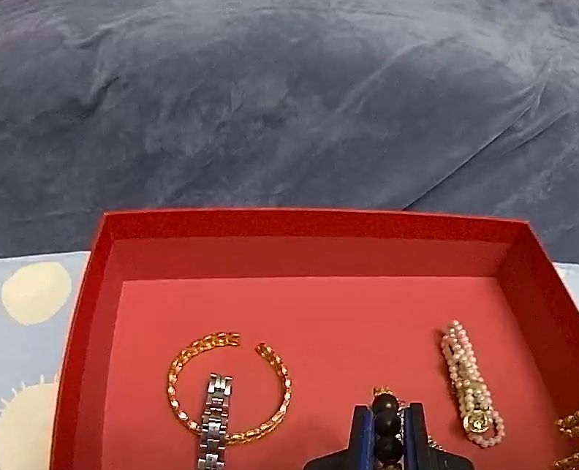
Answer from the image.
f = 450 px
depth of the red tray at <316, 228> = 239 mm
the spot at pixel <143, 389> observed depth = 201 mm
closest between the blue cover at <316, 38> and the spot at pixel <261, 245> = the spot at pixel <261, 245>
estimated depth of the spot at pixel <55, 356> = 211 mm
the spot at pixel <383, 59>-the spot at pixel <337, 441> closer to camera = the spot at pixel <337, 441>
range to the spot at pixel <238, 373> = 212 mm
